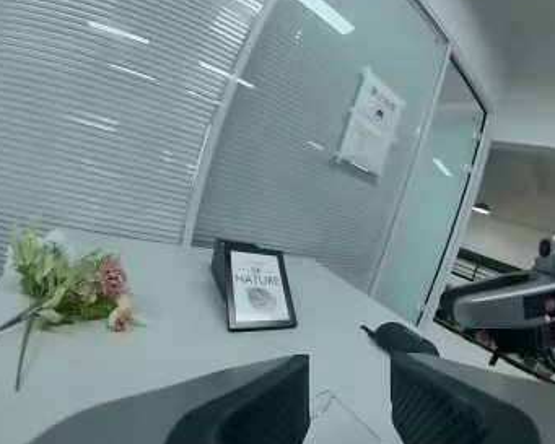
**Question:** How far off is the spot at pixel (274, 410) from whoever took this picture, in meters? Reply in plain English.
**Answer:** The distance between the lens and the spot at pixel (274, 410) is 0.071m.

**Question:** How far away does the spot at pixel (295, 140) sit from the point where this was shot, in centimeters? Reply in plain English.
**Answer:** The spot at pixel (295, 140) appears at a camera distance of 101.7cm.

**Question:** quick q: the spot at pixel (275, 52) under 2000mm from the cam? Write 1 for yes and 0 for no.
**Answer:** 1

